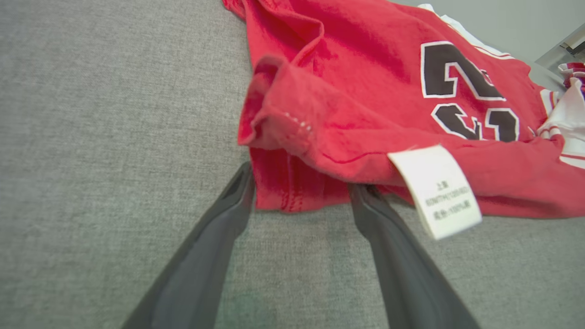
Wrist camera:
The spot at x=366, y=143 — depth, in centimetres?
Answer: About 8.8 centimetres
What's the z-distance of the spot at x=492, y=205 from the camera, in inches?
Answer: About 5.8 inches
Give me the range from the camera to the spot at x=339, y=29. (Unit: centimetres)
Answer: About 16.8 centimetres
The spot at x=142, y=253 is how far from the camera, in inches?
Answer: About 3.4 inches
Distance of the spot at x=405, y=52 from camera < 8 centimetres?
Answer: No
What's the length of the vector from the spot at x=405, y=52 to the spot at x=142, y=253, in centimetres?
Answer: About 20.9 centimetres
